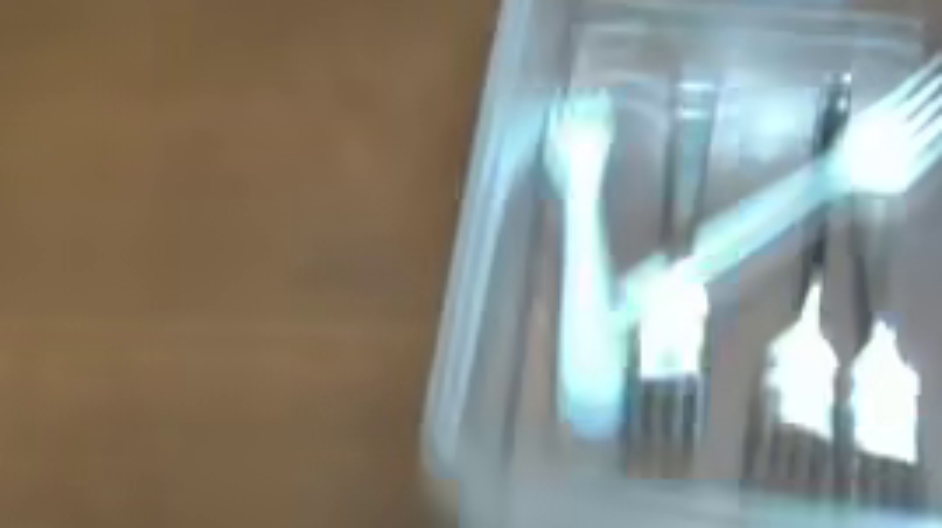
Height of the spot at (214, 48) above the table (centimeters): 0.0
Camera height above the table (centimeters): 31.3
